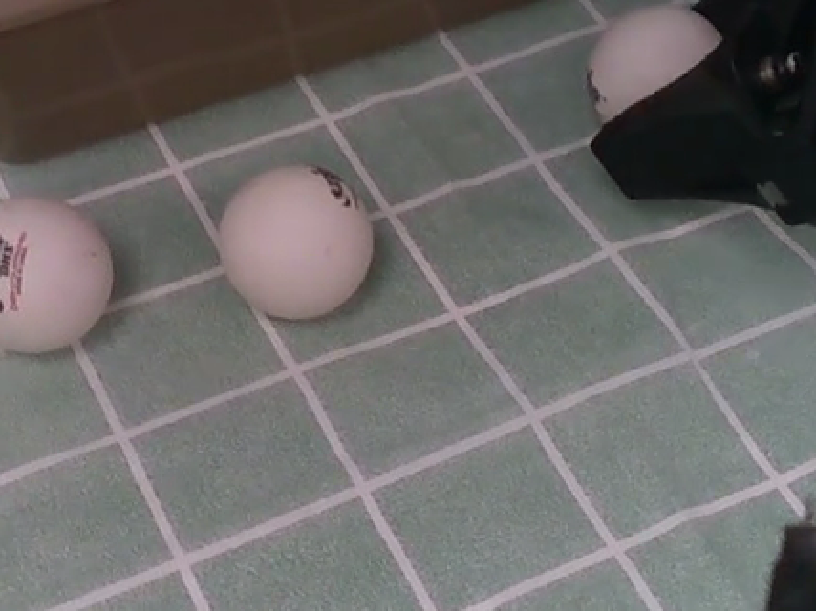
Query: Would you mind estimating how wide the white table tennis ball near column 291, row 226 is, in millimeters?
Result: 39
